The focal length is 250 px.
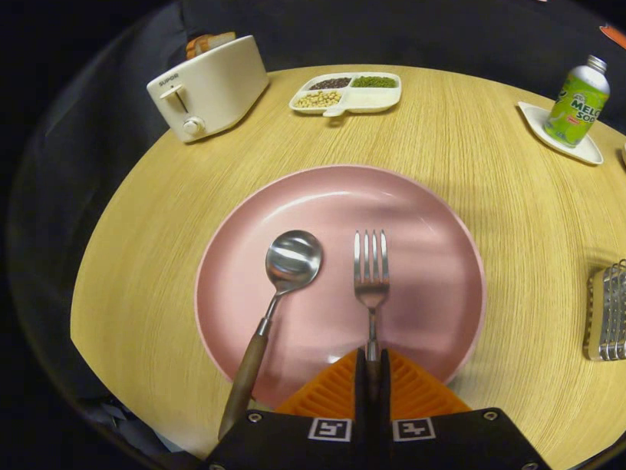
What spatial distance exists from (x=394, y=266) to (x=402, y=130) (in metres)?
0.202

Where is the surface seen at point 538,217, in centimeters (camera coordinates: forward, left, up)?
(16.9, -21.2, 2.5)

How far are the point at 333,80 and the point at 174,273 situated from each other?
416 millimetres

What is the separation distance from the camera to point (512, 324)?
0.133 meters

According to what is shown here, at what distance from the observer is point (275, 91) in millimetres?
416

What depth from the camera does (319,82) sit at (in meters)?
0.376

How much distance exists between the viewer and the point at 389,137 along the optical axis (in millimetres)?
266

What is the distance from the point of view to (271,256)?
194mm

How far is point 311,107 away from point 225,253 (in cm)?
24.7

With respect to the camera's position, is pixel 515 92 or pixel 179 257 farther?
pixel 515 92

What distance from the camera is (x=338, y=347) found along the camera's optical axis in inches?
6.22

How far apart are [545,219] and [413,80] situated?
36.5 centimetres

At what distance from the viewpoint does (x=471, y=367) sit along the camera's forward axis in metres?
0.128

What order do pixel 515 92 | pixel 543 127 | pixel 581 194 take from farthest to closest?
pixel 515 92 > pixel 543 127 > pixel 581 194

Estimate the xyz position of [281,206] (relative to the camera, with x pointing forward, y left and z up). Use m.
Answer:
(0.221, 0.028, 0.029)

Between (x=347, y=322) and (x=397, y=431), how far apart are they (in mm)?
114

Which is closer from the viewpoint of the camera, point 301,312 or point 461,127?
point 301,312

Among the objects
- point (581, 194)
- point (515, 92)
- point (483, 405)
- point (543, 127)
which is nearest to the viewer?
point (483, 405)

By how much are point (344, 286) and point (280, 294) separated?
0.159 ft

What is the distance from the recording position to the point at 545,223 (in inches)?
6.43

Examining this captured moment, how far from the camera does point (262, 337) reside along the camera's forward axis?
157 millimetres

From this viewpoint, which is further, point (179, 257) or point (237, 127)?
point (237, 127)

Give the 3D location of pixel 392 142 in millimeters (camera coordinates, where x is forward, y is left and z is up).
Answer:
(260, -85, 123)
